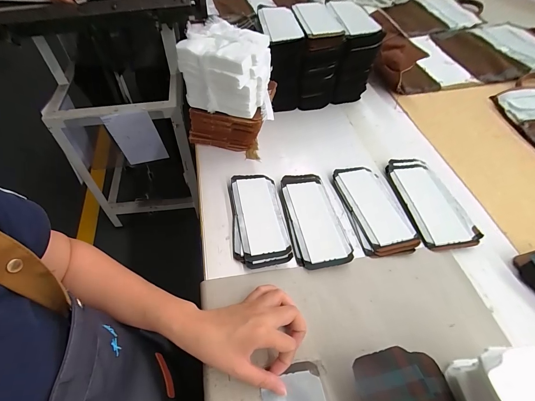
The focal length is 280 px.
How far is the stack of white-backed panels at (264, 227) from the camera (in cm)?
45.5
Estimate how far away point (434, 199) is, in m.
0.452
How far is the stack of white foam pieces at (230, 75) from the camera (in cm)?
47.1
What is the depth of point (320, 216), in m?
0.448
